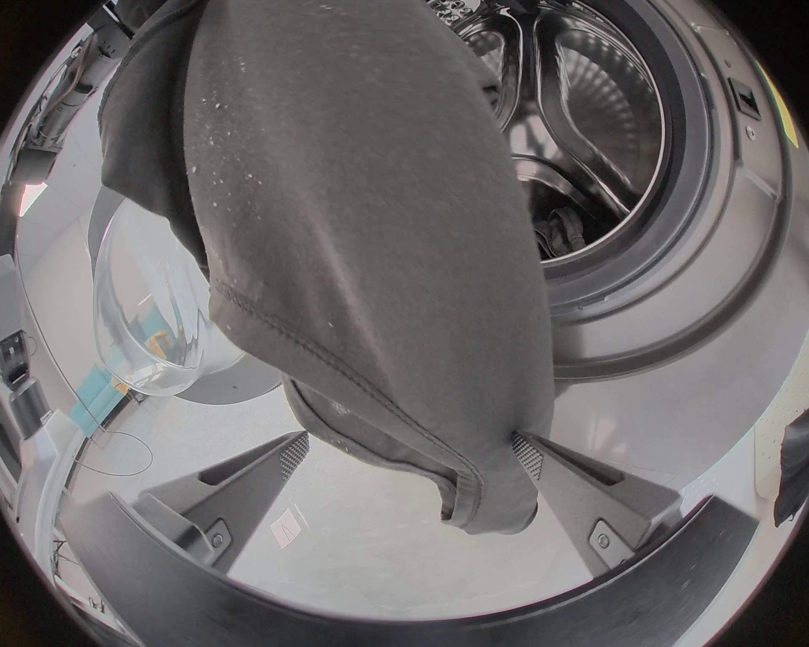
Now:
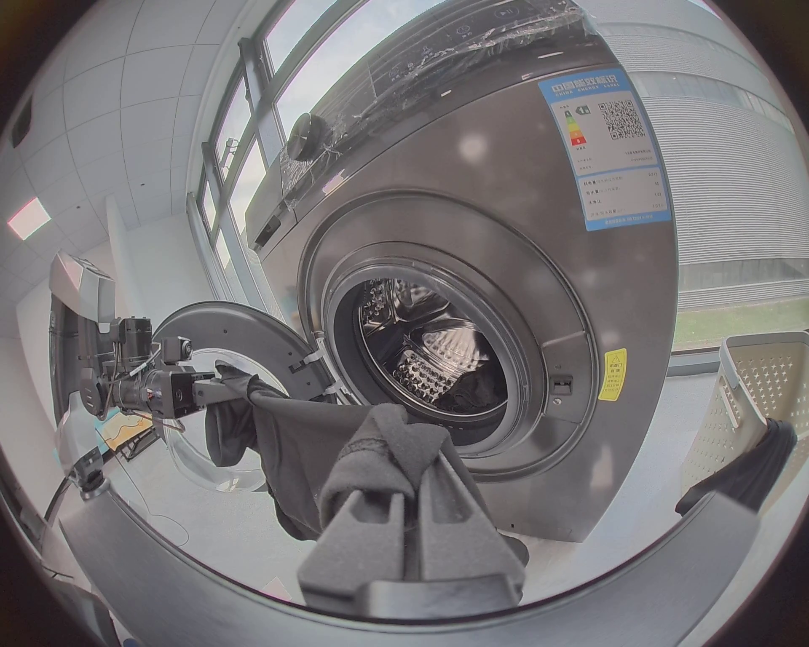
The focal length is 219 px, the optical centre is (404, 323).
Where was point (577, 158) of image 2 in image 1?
out of view
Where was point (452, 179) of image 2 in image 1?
out of view
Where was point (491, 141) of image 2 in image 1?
out of view
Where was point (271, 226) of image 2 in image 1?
out of view
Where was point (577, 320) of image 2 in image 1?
out of view
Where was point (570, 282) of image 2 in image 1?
out of view
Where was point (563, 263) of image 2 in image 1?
out of view
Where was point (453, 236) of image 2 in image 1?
out of view
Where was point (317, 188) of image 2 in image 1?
out of view
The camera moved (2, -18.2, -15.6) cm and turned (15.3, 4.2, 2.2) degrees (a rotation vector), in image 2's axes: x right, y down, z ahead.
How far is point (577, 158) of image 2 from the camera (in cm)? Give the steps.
Match in image 1: out of view, so can't triangulate
Estimated depth ≈ 9.4 cm
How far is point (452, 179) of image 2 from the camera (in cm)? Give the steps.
Match in image 1: out of view, so can't triangulate
Estimated depth ≈ 14.8 cm
